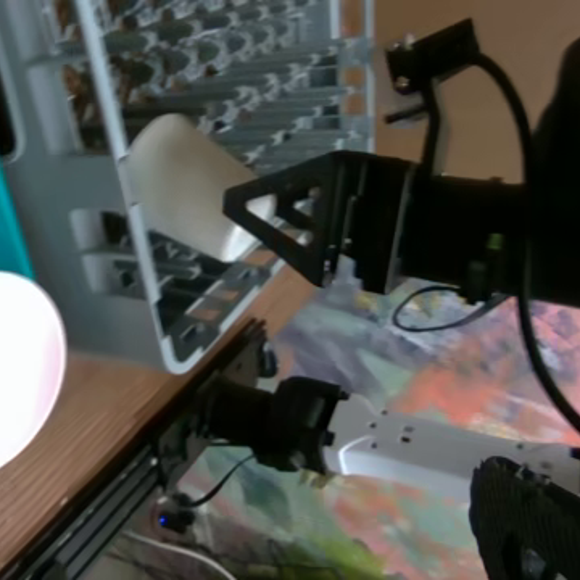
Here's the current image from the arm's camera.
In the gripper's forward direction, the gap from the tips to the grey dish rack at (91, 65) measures 8.7 in.
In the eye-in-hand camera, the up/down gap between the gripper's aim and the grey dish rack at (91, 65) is 2.3 in up.
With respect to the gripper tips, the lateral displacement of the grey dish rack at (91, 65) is 2.7 in to the left.
